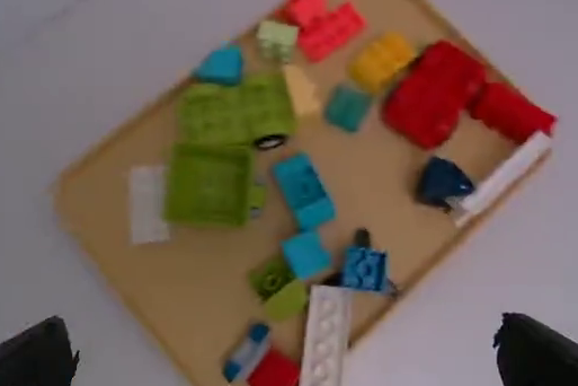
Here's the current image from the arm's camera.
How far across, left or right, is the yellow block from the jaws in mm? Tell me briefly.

Best guess: 87 millimeters right.

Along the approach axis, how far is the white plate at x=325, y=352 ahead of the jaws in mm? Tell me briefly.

The white plate is 171 millimeters ahead.

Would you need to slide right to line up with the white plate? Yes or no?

Yes

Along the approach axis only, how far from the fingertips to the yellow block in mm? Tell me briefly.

Still 329 millimeters.

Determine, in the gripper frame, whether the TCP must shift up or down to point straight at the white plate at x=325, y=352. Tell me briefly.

Shift down.

